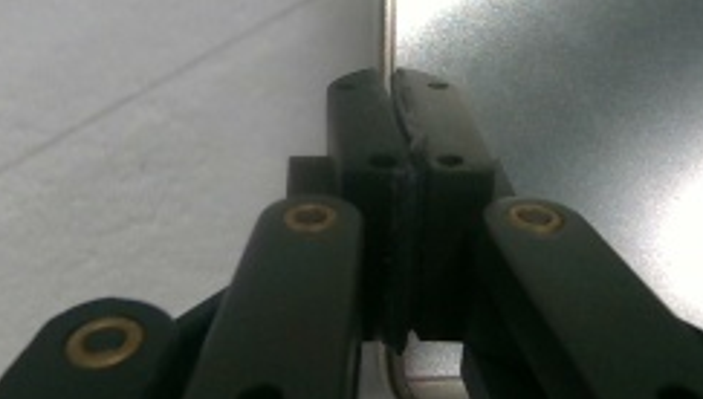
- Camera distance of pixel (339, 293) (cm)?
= 6.8
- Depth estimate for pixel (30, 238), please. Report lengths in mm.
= 120
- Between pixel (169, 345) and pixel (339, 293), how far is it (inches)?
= 0.7
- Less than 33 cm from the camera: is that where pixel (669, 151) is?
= Yep.
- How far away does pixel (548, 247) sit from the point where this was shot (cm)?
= 7.5
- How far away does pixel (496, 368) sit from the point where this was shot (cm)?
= 8.2
